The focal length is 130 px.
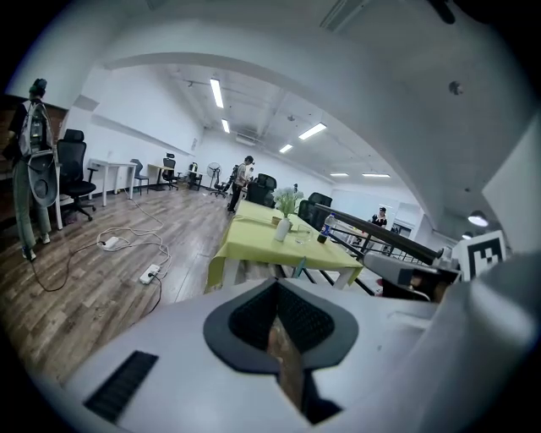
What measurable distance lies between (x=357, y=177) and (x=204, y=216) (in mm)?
6586

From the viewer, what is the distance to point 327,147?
4.717 metres

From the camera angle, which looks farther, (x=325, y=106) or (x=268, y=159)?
(x=268, y=159)

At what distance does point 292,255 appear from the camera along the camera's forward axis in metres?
0.550

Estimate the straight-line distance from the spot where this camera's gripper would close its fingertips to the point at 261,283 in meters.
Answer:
0.021

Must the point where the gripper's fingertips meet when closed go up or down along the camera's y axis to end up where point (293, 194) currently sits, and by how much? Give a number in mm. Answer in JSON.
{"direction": "up", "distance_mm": 165}

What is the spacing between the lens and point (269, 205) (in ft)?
5.769

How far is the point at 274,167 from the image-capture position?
5.899m

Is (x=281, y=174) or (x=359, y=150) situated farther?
(x=281, y=174)

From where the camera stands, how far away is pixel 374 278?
79.00 inches

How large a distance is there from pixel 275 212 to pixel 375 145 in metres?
1.784

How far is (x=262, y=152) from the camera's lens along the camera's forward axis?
5.744m

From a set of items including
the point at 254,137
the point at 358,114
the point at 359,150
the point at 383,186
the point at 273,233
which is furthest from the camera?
the point at 254,137

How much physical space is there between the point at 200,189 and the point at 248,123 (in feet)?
11.973

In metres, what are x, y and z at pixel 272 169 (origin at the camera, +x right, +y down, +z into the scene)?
(0.036, -2.168, 5.903)

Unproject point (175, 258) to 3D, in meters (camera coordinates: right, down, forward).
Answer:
(-1.058, 0.479, 1.165)

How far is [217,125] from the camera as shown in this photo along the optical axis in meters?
5.087

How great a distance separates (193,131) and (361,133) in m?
5.836

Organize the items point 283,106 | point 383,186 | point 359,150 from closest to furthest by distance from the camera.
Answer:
1. point 283,106
2. point 359,150
3. point 383,186

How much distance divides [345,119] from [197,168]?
6.042 metres

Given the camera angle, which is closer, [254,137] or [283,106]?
[283,106]

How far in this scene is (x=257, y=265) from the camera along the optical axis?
1.621 meters

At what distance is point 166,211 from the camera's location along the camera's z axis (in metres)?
2.136

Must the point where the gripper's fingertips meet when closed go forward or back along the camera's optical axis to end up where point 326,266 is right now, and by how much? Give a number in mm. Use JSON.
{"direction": "forward", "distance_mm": 484}

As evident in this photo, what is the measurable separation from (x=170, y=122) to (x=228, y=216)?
3.428 m

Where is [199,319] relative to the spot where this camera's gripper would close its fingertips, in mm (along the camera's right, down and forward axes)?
(-47, 2, -59)

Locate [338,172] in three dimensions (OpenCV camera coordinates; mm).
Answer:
(3493, -2198, 6075)
